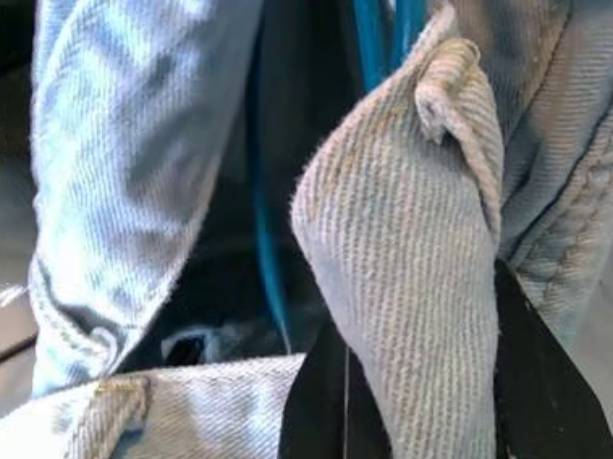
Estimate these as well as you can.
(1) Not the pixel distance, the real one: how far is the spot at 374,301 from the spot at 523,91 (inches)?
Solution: ~2.1 in
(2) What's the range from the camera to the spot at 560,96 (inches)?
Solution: ~3.7 in
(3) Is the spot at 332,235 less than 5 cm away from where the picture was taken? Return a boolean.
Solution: false
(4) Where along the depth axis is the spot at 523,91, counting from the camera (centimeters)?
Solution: ~9.8 cm
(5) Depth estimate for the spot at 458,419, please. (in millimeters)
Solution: ~62 mm
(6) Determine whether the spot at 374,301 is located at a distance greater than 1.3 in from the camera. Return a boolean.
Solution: true
